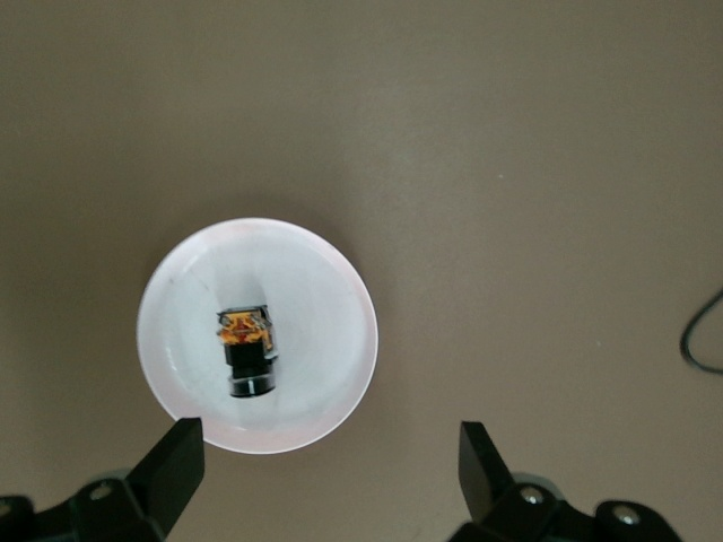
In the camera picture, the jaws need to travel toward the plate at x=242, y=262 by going up.
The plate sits 345 millimeters from the camera.
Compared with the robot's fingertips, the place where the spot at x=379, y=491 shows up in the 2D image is lower.
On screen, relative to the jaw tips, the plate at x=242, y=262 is higher.
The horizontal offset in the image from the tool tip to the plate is 84 millimeters to the left.
